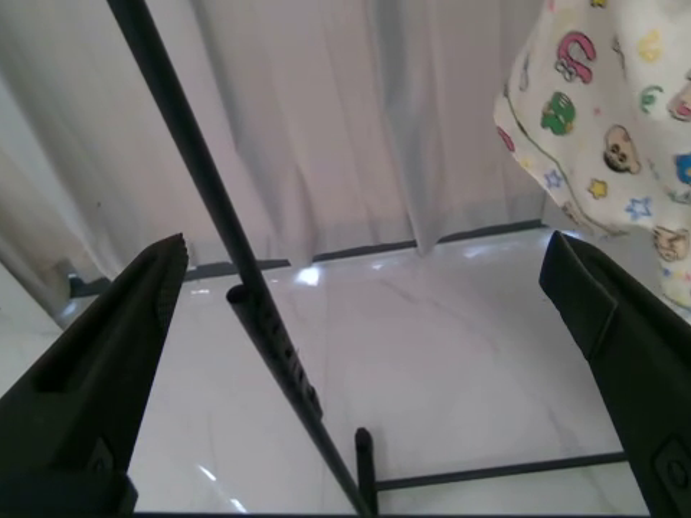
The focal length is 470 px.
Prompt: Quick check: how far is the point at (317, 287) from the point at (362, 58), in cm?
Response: 67.2 cm

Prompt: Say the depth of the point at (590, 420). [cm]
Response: 102.7 cm

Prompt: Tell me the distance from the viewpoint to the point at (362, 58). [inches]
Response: 43.7 in

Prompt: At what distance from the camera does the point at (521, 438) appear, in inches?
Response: 40.6 in

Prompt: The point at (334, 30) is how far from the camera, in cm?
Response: 106.1 cm

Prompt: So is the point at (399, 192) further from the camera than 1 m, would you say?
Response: Yes

